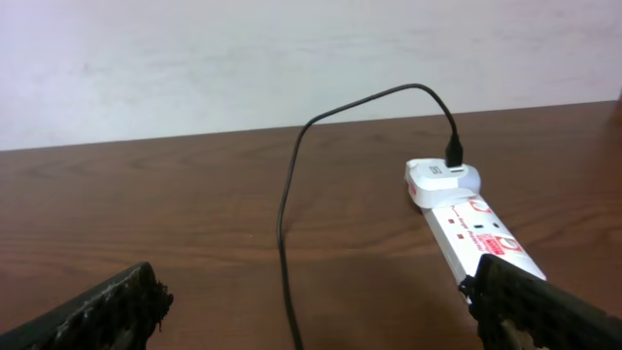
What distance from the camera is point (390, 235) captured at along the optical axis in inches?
13.42

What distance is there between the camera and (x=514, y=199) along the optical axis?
0.375m

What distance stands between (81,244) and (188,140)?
0.925 ft

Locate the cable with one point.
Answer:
[282, 245]

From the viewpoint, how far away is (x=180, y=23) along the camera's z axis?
0.533m

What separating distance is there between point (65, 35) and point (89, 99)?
4.50 inches

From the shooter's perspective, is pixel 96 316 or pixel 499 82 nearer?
pixel 96 316

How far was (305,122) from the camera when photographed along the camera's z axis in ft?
2.056

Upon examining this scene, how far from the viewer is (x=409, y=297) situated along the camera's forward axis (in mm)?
275

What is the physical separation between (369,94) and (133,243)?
458 mm

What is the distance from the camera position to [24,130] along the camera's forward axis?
63.9 cm

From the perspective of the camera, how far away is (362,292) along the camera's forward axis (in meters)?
0.284

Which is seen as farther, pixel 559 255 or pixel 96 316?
pixel 559 255

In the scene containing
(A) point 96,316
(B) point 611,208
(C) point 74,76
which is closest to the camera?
(A) point 96,316

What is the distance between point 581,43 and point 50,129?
1019mm

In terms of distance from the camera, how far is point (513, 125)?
537 mm

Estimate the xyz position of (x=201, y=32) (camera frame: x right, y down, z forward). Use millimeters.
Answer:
(-183, -243, 540)

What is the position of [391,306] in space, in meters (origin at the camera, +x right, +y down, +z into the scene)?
(0.071, 0.113, 0.268)
